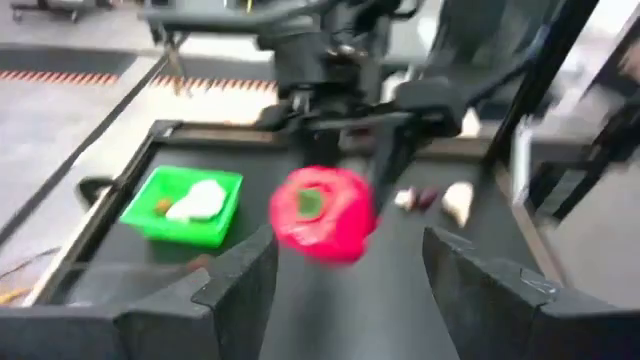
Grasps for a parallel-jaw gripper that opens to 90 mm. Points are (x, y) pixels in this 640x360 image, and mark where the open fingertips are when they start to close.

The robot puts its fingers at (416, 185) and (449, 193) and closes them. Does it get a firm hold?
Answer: No

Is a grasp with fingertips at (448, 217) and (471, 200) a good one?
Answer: Yes

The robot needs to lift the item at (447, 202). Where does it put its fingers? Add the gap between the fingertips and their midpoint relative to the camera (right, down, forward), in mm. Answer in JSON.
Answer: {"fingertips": [[436, 203], [471, 211]], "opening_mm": 61, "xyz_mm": [235, 44, 580]}

